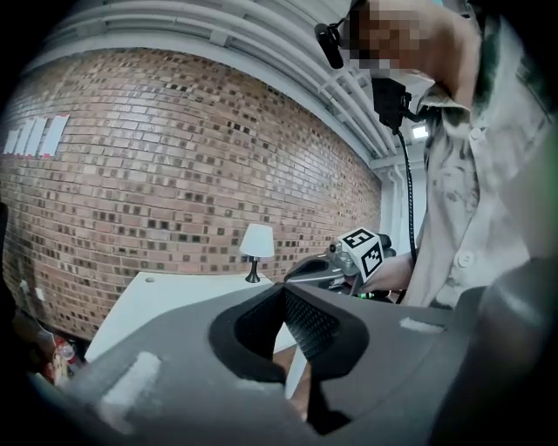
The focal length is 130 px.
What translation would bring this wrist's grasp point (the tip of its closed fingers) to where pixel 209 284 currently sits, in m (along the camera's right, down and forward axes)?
(-0.395, 0.295, 0.524)

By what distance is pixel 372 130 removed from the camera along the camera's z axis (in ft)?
4.24

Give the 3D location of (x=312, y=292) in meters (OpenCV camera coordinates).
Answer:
(0.025, 0.054, 0.092)

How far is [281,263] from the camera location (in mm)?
1034

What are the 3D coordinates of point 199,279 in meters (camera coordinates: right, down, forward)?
(-0.467, 0.336, 0.656)

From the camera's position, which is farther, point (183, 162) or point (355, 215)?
point (355, 215)

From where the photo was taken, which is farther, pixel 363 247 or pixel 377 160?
pixel 377 160

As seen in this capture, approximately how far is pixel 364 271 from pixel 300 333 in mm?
196

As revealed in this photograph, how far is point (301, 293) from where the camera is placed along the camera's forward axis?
3.48 inches

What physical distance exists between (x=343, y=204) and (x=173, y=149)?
1.68m

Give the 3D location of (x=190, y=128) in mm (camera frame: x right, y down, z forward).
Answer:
(-541, -562, 606)

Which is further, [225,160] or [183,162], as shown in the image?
[225,160]

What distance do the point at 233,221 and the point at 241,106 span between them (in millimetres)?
843

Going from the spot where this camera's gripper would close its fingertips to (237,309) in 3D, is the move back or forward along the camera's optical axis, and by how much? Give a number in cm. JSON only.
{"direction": "back", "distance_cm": 4.6}

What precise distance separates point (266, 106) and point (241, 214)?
90.3 centimetres

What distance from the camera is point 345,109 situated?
117.5cm

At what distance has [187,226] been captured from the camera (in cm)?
65.8

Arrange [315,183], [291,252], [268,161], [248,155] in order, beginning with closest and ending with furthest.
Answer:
[248,155], [268,161], [291,252], [315,183]

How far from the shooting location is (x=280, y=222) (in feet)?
3.30

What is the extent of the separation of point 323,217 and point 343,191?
1.657ft

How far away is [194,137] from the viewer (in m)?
0.63

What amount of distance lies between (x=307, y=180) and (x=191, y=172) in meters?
0.91

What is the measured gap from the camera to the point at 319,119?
48.01 inches

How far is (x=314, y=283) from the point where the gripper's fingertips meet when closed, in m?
0.13

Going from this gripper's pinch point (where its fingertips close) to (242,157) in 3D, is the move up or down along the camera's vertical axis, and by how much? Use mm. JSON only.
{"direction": "up", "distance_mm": 482}

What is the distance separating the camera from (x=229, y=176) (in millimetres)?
775

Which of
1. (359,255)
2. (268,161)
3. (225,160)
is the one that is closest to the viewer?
(359,255)
